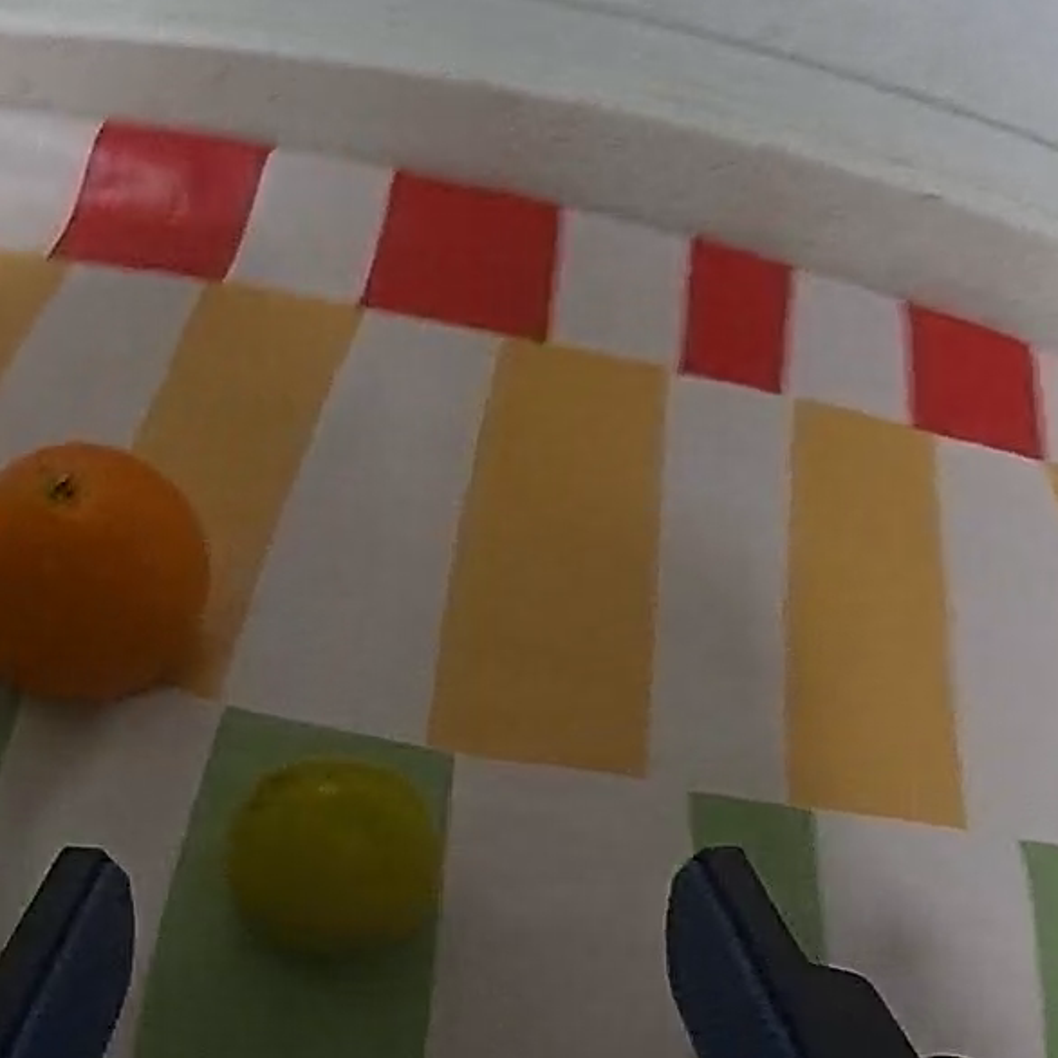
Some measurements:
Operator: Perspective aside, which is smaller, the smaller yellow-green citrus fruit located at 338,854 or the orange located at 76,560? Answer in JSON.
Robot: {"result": "smaller yellow-green citrus fruit"}
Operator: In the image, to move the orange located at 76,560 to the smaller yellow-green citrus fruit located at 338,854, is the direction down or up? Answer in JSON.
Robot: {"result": "down"}
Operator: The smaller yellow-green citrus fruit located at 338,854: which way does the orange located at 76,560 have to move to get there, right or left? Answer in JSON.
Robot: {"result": "right"}
